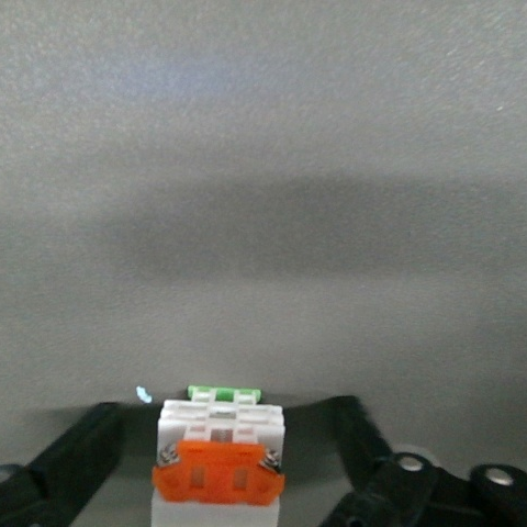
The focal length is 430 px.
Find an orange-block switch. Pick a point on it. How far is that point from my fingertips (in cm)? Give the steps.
Where the fingertips would meet: pixel (229, 429), depth ≈ 16.4 cm
Orange-block switch: pixel (210, 472), depth ≈ 11.8 cm
Ahead = object depth - fingertip depth = 11.8 - 16.4 = -4.6 cm
Right of the fingertips ≈ -0.2 cm
Down from the fingertips ≈ -0.5 cm
Total distance = sqrt(ahead^2 + right^2 + down^2) = sqrt((-4.6)^2 + (-0.2)^2 + (-0.5)^2) = 4.6 cm
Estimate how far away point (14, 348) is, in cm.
13.5
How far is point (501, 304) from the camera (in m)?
0.137
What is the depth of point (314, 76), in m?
0.116
